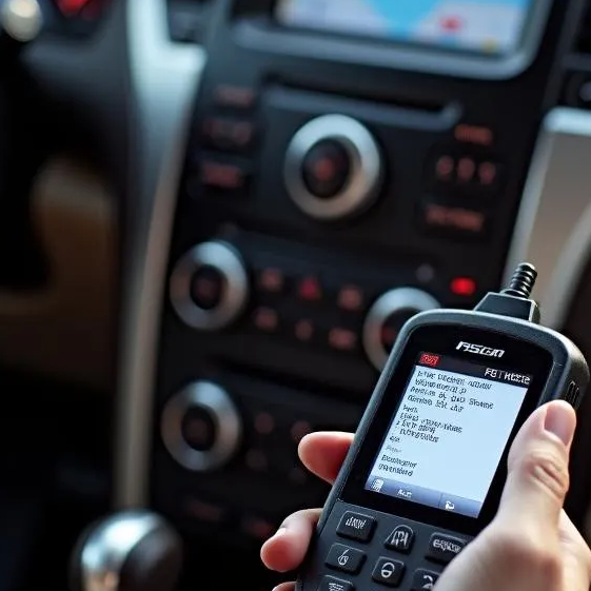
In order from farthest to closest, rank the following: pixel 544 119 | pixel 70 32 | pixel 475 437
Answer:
1. pixel 70 32
2. pixel 544 119
3. pixel 475 437

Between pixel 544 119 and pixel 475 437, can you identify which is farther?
pixel 544 119

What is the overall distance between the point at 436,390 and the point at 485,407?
1.3 inches

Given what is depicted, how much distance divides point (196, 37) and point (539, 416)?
0.75 meters

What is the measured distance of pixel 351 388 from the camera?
128 cm

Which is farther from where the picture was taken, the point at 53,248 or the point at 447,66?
the point at 53,248

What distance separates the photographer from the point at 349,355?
1.27 meters

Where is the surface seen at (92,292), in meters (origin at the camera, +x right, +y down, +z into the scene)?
(-0.19, 0.00, 1.57)

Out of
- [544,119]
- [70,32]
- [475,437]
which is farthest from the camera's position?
[70,32]

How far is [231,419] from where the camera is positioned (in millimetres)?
1337

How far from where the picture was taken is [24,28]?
1371mm

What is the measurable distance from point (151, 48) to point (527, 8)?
1.09 feet

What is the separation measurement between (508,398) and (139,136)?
66 centimetres

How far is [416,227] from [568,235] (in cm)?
12

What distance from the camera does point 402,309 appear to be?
48.6 inches

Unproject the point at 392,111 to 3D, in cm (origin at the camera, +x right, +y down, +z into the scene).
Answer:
(7, -14, 126)

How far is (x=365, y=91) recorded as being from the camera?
1.27 metres

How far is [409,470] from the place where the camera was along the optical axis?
81 cm

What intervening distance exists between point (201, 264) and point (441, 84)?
0.81 ft

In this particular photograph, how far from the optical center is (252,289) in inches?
51.9

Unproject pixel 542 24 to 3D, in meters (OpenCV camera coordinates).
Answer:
(0.18, -0.20, 1.21)

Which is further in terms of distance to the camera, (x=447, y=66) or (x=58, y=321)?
(x=58, y=321)

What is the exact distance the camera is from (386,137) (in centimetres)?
125
